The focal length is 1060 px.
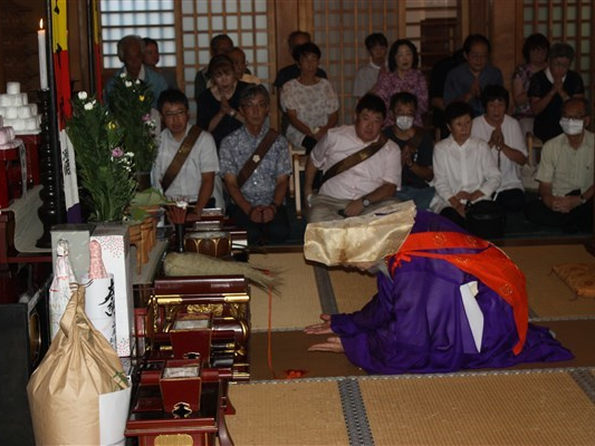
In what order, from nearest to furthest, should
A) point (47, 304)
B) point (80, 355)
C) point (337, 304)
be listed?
point (80, 355) → point (47, 304) → point (337, 304)

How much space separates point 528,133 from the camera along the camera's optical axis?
799cm

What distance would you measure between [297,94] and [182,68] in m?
1.89

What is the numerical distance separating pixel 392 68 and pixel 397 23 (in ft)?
4.98

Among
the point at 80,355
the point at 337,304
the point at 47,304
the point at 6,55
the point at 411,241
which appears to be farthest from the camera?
the point at 6,55

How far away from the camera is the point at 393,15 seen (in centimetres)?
947

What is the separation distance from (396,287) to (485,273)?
0.35m

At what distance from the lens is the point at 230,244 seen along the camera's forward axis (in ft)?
14.6

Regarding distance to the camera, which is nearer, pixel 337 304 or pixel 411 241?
pixel 411 241

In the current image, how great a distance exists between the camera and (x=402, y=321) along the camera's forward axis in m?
3.88

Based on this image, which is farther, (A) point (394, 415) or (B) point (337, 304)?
(B) point (337, 304)

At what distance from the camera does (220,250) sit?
174 inches

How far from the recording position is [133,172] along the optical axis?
5000mm

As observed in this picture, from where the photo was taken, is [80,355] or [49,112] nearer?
[80,355]

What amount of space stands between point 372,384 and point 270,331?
0.76m

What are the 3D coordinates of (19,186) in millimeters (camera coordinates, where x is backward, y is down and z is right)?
(-4122, -142, -1084)

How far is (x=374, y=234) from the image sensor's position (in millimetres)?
3827

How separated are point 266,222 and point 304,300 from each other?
5.12 feet

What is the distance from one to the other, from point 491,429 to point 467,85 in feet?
16.9

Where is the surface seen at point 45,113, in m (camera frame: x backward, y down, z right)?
(-3.78, -0.39, -0.90)

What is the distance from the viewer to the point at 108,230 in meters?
3.07

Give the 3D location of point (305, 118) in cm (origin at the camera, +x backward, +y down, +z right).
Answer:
(-792, -78, 6)

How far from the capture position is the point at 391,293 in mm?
3988
